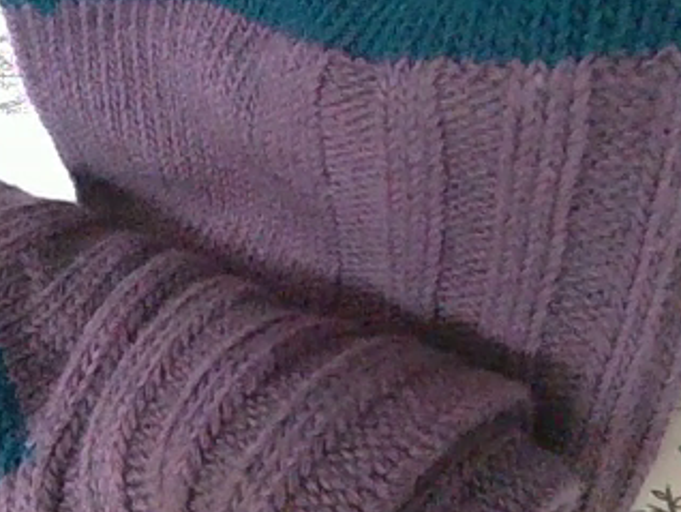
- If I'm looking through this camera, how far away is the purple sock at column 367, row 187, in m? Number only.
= 0.085
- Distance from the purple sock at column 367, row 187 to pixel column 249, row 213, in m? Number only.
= 0.017
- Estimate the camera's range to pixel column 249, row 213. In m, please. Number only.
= 0.096
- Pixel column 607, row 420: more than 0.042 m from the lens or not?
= yes
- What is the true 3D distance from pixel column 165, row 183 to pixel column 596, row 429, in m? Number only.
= 0.055
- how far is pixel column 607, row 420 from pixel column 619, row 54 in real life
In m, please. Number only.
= 0.036
